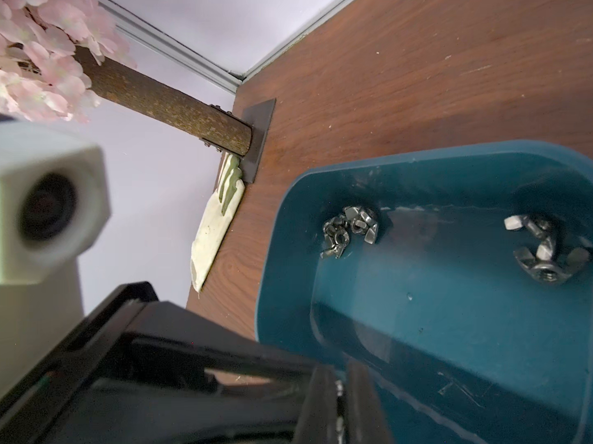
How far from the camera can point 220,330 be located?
0.382ft

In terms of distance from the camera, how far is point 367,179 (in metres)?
0.21

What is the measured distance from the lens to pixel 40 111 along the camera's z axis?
38.2 cm

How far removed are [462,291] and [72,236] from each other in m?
0.20

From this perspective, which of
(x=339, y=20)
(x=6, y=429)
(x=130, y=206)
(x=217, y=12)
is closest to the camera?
(x=6, y=429)

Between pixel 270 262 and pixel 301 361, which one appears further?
pixel 270 262

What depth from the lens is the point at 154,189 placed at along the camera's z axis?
662 mm

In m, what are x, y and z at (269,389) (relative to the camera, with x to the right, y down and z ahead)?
(-0.009, 0.055, 0.099)

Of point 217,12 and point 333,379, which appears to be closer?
point 333,379

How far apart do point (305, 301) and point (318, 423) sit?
0.22 metres

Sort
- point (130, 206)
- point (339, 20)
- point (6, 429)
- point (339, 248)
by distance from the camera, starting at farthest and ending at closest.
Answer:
point (130, 206), point (339, 20), point (339, 248), point (6, 429)

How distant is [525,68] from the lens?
174 millimetres

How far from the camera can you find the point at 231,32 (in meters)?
0.57

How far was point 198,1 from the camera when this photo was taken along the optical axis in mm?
529

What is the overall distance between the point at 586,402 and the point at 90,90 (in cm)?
54.9

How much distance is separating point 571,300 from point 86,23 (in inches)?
21.32

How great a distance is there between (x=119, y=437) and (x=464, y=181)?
0.18 metres

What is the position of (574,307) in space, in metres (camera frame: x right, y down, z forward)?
(0.144, 0.041, 0.126)

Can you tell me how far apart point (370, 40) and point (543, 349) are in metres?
0.33

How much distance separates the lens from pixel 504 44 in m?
0.19

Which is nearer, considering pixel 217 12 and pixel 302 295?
pixel 302 295

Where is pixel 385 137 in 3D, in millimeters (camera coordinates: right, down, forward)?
(90, -78, 266)

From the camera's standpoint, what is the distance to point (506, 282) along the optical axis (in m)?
0.15
